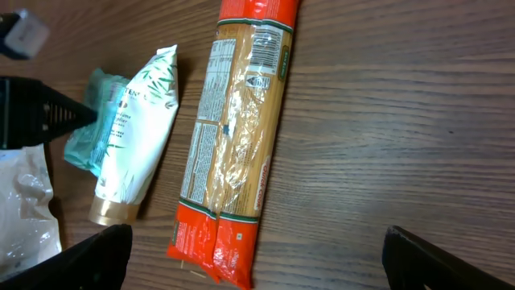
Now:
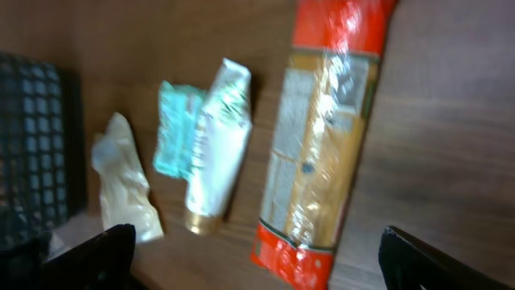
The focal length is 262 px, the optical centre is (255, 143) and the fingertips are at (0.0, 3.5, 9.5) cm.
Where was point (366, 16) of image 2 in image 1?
out of view
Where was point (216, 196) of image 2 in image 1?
[133, 179]
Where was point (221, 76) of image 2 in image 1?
[151, 59]
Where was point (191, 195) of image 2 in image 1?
[102, 178]
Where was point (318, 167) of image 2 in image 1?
[239, 124]
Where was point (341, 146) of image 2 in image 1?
[260, 102]
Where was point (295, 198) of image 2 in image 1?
[216, 162]
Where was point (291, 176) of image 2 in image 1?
[213, 139]
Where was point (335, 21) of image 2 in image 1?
out of view
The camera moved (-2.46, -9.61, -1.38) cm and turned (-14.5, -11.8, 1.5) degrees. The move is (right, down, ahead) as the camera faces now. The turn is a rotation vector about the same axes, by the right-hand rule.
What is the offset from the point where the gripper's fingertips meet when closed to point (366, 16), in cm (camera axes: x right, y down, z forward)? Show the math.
In image 1: out of view, so can't triangulate
Depth ≈ 20.6 cm
Right of the camera ≈ 8.9 cm
Down from the camera ≈ -10.1 cm
Offset = (right, down, depth) − fingertips = (8.9, -10.1, 20.6) − (0.0, 3.5, 9.5) = (8.9, -13.6, 11.1) cm
Would the fingertips close on that exact spot? no
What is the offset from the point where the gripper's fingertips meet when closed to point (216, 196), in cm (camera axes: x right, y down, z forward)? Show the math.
In image 1: (133, 179)
Lens distortion: small
With the camera's turn undone = (133, 179) rotated by (14.5, 11.8, -1.5) degrees = (194, 114)
Disparity in y = 114 − 196 = -82 px
Pixels from centre = 114 − 143 = -29 px
Depth = (focal length × move down − pixels from centre × move ahead) ÷ disparity = (262 × (-9.61) − (-29) × (-1.38)) ÷ (-82) = (-2517.82 − 40.02) ÷ (-82) = -2557.84 ÷ (-82) = 31.2 cm
Right of the camera = (x − centre x) × depth ÷ focal length = (216 − 255) × 31.2 ÷ 262 = -4.6 cm
Down from the camera = (y − centre y) × depth ÷ focal length = (196 − 143) × 31.2 ÷ 262 = 6.3 cm
Offset = (right, down, depth) − fingertips = (-4.6, 6.3, 31.2) − (0.0, 3.5, 9.5) = (-4.6, 2.8, 21.7) cm
Would the fingertips close on that exact spot? no
